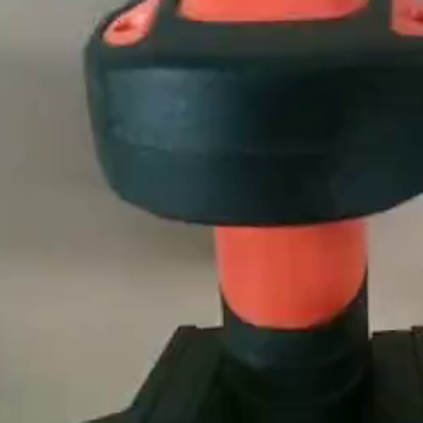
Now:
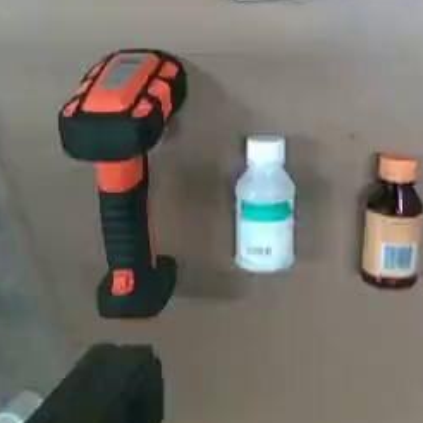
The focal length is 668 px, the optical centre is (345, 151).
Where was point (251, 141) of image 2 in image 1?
out of view
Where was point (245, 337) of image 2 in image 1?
[86, 114]
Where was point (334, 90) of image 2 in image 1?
out of view
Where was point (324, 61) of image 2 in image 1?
out of view
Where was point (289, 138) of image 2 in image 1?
out of view
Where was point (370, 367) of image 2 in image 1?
hidden
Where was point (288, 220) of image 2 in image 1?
out of view
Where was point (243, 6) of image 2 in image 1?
out of view
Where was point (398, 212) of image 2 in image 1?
out of view
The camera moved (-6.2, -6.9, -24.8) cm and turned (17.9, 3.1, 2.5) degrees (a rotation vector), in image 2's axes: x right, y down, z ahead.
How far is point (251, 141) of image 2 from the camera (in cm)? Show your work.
In image 1: out of view, so can't triangulate
Estimated depth: about 49.5 cm
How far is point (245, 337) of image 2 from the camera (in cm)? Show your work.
In image 1: (86, 114)
Lens distortion: small
Corrected for the turn = (86, 114) rotated by (-17.9, -3.1, -2.5) degrees = (36, 341)
Disparity in x = 36 - 245 = -209 px
Pixels from centre = 36 - 345 = -309 px
Depth = (focal length * move right - pixels from centre * move ahead) / disparity = (668 * (-6.2) - (-309) * (-24.8)) / (-209) = (-4141.6 - 7663.2) / (-209) = -11804.8 / (-209) = 56.5 cm
